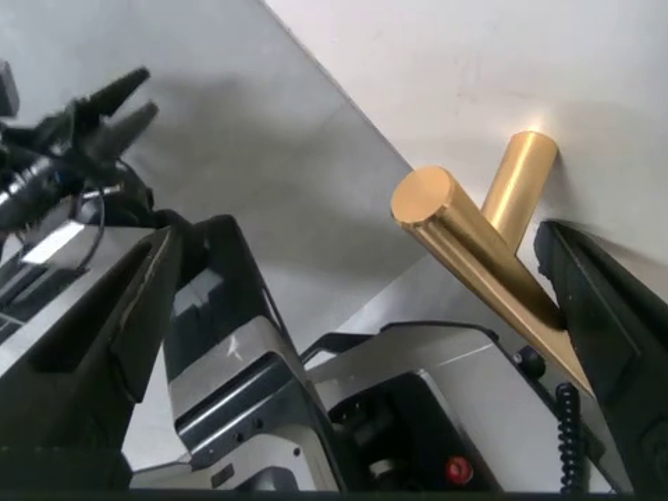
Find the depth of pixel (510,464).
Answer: I'd estimate 0.62 m.
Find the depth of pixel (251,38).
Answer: I'd estimate 0.55 m.
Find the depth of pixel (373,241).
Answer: I'd estimate 0.87 m.
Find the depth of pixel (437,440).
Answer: I'd estimate 0.62 m.
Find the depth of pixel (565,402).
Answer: I'd estimate 0.59 m.
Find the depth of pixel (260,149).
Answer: I'd estimate 0.67 m.
